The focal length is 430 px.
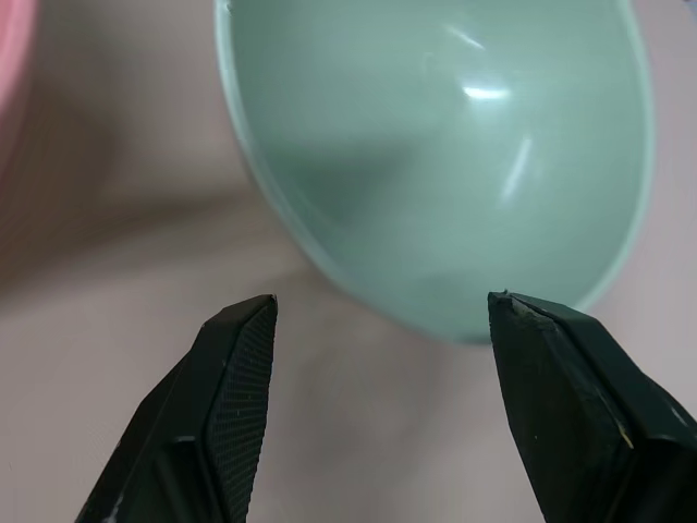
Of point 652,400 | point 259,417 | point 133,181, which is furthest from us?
point 133,181

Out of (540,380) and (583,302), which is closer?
(540,380)

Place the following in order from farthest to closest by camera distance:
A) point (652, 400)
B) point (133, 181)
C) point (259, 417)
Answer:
1. point (133, 181)
2. point (259, 417)
3. point (652, 400)

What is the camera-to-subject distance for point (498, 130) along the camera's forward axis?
16.8 centimetres

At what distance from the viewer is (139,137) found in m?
0.133

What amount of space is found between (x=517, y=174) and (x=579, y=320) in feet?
0.345

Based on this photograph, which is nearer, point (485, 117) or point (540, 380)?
point (540, 380)

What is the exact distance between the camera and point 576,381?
2.57 inches

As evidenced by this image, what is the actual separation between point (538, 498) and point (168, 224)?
0.117m

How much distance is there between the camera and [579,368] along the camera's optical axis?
2.61 inches

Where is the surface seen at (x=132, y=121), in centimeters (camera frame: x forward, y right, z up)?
(13.3, -6.4, 4.3)

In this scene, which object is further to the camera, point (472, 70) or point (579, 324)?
point (472, 70)

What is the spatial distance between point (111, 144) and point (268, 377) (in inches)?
3.47

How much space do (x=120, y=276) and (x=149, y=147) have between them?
0.137ft

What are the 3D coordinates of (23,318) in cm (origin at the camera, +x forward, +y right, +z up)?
(10.9, -8.1, -1.6)

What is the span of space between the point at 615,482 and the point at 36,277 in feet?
0.438

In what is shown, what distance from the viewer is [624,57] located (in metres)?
0.162

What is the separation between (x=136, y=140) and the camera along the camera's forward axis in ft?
0.435

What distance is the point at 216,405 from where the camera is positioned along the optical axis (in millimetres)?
63

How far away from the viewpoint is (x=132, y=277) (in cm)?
12.2

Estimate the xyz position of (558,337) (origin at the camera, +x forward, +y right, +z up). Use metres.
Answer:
(0.073, 0.038, -0.014)

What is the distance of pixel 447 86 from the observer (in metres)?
0.164

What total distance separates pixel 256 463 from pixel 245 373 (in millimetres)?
19
